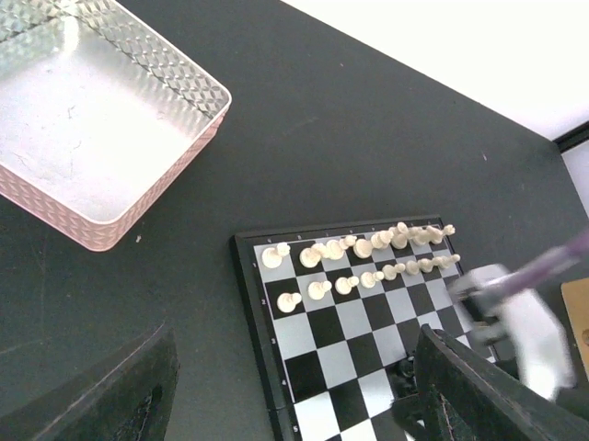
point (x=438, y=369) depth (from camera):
8 centimeters
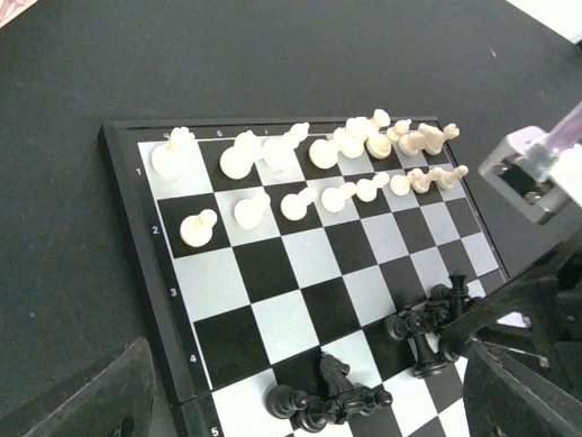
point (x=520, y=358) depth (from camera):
23 centimeters
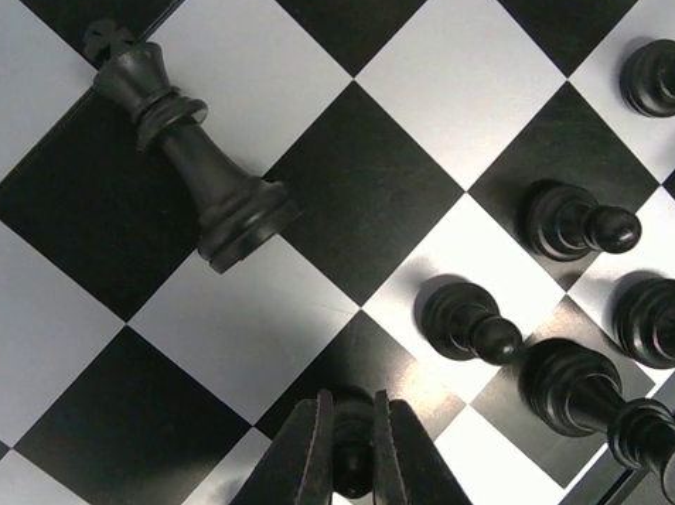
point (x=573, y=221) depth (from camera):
10 centimeters
